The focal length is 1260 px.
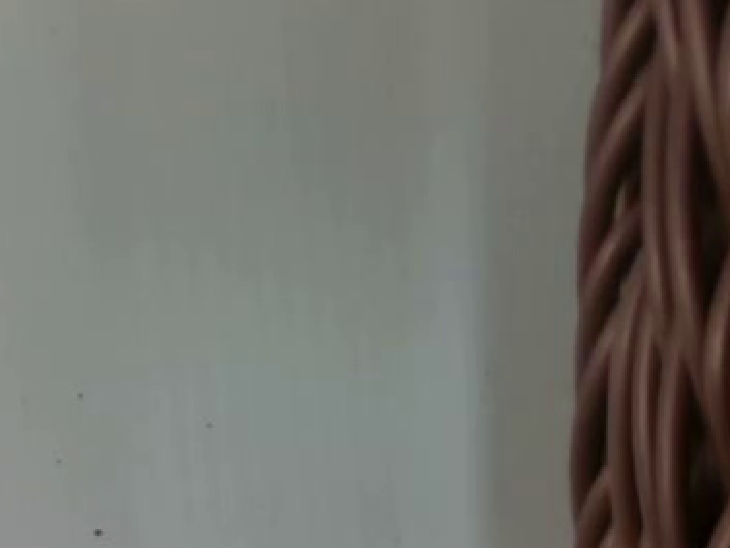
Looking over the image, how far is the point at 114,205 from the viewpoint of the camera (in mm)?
216

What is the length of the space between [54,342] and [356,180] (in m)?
0.062

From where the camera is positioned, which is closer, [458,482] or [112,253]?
[112,253]

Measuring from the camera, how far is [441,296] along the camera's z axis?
0.246 meters

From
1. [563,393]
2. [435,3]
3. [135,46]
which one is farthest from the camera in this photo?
[563,393]

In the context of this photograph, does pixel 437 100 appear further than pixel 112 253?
Yes

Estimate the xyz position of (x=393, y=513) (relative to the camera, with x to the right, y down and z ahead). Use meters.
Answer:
(0.006, 0.047, 0.249)

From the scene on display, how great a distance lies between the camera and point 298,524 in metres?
0.240

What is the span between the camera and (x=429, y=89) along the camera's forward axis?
0.238 metres

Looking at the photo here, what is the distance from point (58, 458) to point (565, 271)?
0.106m

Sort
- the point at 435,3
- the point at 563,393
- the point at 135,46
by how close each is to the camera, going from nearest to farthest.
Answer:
the point at 135,46
the point at 435,3
the point at 563,393

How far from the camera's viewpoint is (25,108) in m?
0.207

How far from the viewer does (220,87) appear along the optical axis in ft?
0.724

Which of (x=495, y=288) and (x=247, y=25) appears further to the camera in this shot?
(x=495, y=288)

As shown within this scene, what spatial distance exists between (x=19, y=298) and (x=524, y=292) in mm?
99

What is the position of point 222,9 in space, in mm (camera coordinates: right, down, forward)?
(-24, -45, 219)

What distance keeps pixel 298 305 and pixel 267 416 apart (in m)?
0.022

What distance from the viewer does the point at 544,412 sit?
260 millimetres

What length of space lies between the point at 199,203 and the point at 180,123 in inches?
0.56

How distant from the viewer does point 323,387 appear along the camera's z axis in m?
0.238

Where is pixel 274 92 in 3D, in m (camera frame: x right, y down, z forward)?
(-0.016, -0.032, 0.225)

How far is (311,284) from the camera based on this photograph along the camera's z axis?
0.767ft

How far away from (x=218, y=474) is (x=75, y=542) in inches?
1.14
